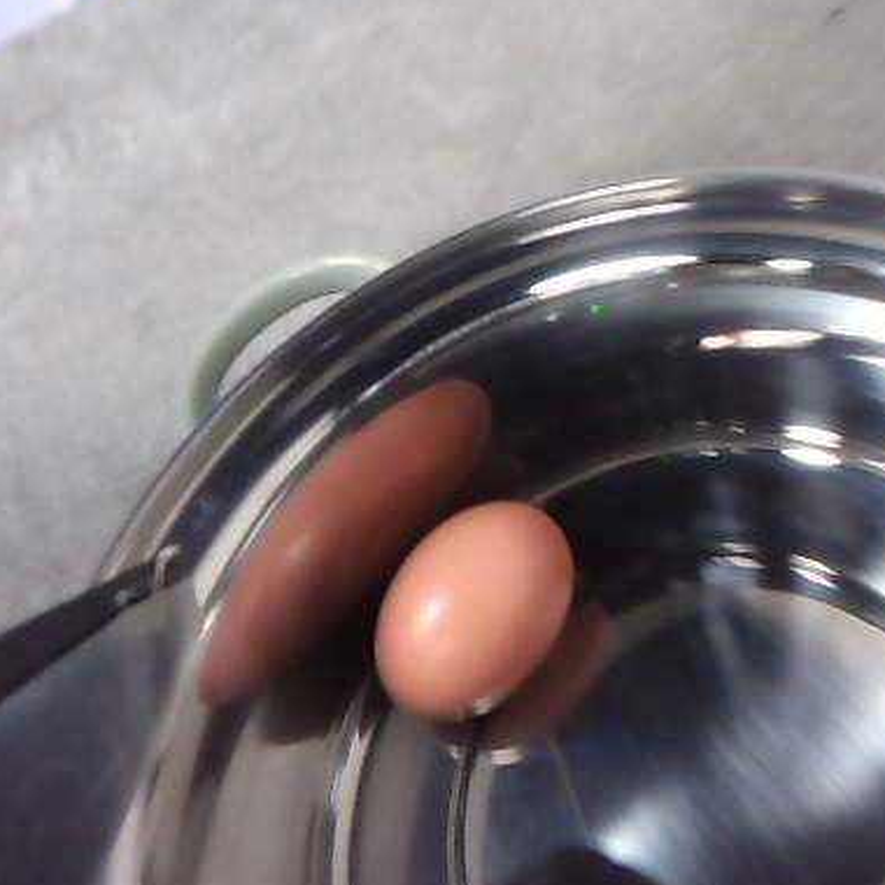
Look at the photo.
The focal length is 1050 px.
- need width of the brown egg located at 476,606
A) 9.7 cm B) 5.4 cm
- B
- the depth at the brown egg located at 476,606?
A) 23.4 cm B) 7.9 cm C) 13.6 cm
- A
